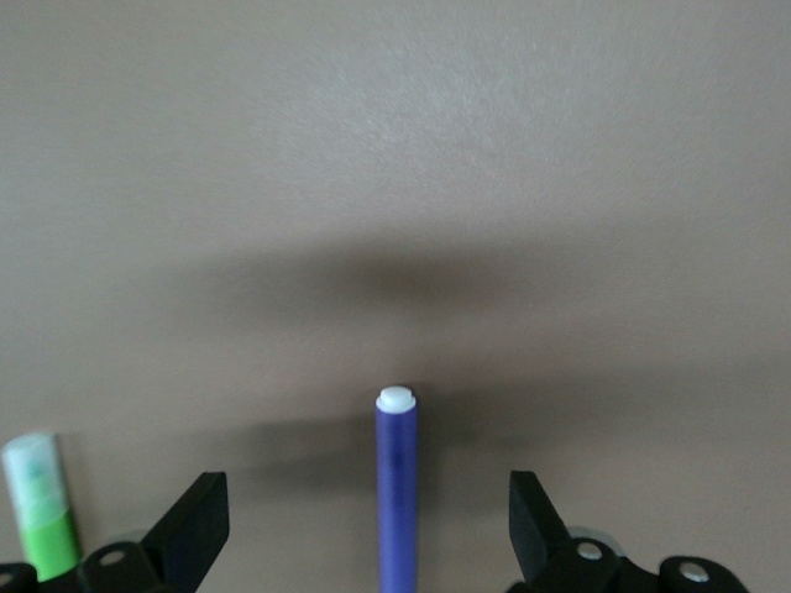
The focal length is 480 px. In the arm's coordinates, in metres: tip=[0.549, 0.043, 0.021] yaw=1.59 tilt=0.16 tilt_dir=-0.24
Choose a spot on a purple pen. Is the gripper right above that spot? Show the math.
Purple pen: pixel (397, 407)
Spot straight below the gripper: (375, 445)
Gap right in the picture ~ 0.009 m
Gap up in the picture ~ 0.018 m
Picture right, in the arm's axes = (cos(yaw), sin(yaw)) = (cos(1.59), sin(1.59)) = (-0.019, 1.000)
Picture up, in the arm's axes = (-sin(yaw), cos(yaw)) = (-1.000, -0.019)
Move = gap right * picture right + gap up * picture up = 0.009 * (-0.019, 1.000) + 0.018 * (-1.000, -0.019) = (-0.018, 0.009) m
Target = tip + move = (0.549, 0.043) + (-0.018, 0.009) = (0.531, 0.052) m
Length of the move = sqrt((-0.018)**2 + 0.009**2) = 0.02012 m
Lined up (within 0.02 m)? 0.02012 >= 0.02, so no
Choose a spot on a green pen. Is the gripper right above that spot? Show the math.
Green pen: pixel (40, 499)
Spot straight below the gripper: (375, 445)
Gap right in the picture ~ -0.140 m
Gap up in the picture ~ -0.024 m
Picture right, in the arm's axes = (cos(yaw), sin(yaw)) = (cos(1.59), sin(1.59)) = (-0.019, 1.000)
Picture up, in the arm's axes = (-sin(yaw), cos(yaw)) = (-1.000, -0.019)
Move = gap right * picture right + gap up * picture up = -0.140 * (-0.019, 1.000) + (-0.024) * (-1.000, -0.019) = (0.027, -0.140) m
Target = tip + move = (0.549, 0.043) + (0.027, -0.140) = (0.576, -0.097) m
Length of the move = sqrt(0.027**2 + (-0.140)**2) = 0.143 m
Lined up (within 0.02 m)? 0.143 >= 0.02, so no
